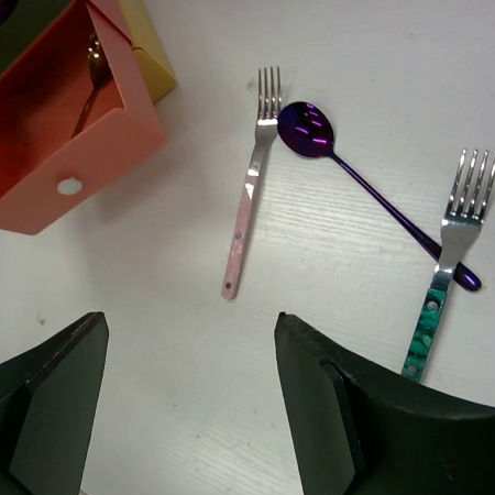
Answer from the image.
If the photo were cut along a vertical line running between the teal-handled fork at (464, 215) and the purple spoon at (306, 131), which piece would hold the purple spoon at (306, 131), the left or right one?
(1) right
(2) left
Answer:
2
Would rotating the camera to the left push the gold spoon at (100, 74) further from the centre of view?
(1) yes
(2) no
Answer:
2
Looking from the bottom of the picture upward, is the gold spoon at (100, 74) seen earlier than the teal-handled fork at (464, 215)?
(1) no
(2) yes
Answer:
1
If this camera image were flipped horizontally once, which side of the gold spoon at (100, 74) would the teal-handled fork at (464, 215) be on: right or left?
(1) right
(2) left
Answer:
2
